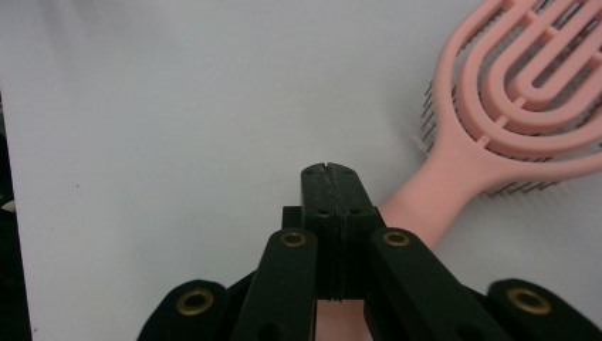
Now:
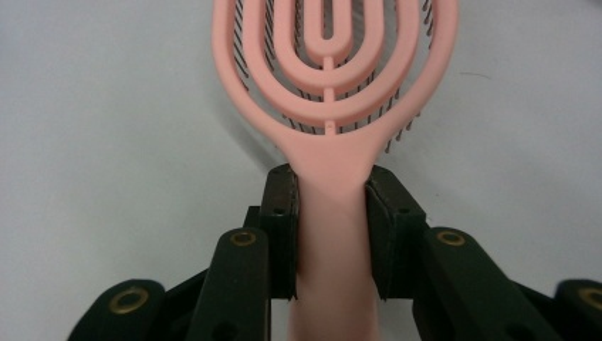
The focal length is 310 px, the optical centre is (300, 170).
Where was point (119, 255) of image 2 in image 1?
[253, 212]
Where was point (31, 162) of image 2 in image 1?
[190, 131]
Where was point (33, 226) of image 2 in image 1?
[186, 179]
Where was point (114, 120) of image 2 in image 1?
[259, 108]
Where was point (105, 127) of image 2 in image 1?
[251, 112]
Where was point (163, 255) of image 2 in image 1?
hidden
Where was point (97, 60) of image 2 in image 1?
[249, 62]
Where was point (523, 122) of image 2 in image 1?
out of view
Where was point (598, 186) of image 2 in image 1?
out of view
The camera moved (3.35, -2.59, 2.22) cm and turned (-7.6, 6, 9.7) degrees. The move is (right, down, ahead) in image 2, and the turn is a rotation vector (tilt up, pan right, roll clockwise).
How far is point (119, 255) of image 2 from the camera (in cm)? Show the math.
Match in image 1: (253, 212)
Lens distortion: small
Corrected for the turn = (253, 212) rotated by (7.6, -6, -9.7) degrees = (224, 181)
Shift in x = 224 − 119 = 105 px
Pixels from centre = 224 − 300 = -76 px
Depth = (focal length × move right − pixels from centre × move ahead) ÷ shift = (310 × 3.35 − (-76) × 2.22) ÷ 105 = (1038.5 − (-168.72)) ÷ 105 = 1207.22 ÷ 105 = 11.5 cm
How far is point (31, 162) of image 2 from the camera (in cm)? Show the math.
Match in image 1: (190, 131)
Lens distortion: small
Corrected for the turn = (190, 131) rotated by (7.6, -6, -9.7) degrees = (140, 109)
Shift in x = 140 − 31 = 109 px
Pixels from centre = 140 − 300 = -160 px
Depth = (focal length × move right − pixels from centre × move ahead) ÷ shift = (310 × 3.35 − (-160) × 2.22) ÷ 109 = (1038.5 − (-355.2)) ÷ 109 = 1393.7 ÷ 109 = 12.8 cm
